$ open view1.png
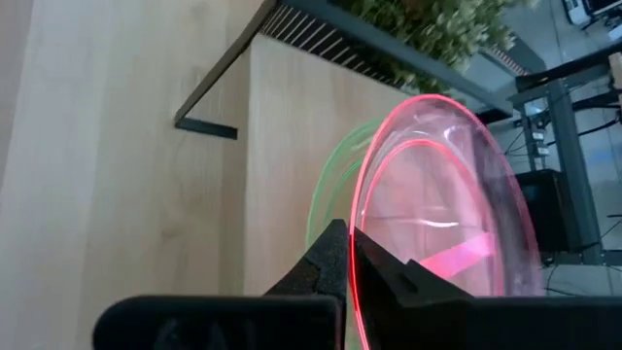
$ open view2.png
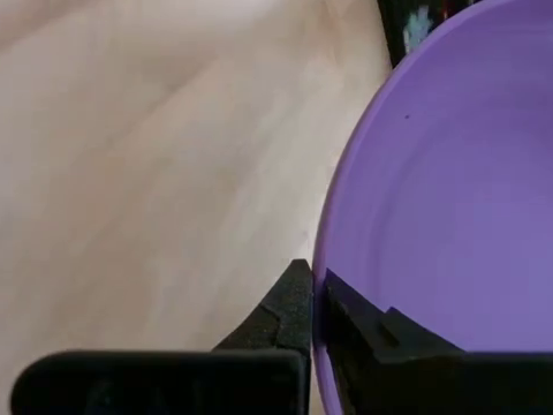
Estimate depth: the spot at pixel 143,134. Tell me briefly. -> It's 16.5 cm away.
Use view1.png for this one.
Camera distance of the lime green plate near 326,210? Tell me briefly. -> It's about 15.3 cm away.
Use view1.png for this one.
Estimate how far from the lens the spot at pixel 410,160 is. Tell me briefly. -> That's 15.5 cm.
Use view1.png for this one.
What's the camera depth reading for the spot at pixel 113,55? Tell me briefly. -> I'd say 24.4 cm.
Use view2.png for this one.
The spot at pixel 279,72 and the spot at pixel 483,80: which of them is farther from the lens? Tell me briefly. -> My answer is the spot at pixel 279,72.
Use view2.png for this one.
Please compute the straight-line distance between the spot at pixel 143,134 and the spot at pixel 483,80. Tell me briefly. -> The distance is about 13.9 cm.
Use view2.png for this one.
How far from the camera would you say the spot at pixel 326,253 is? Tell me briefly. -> About 10.2 cm from the camera.
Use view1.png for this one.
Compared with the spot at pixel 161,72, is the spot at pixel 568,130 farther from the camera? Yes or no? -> Yes.
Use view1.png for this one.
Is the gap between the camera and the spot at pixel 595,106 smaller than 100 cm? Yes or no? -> No.
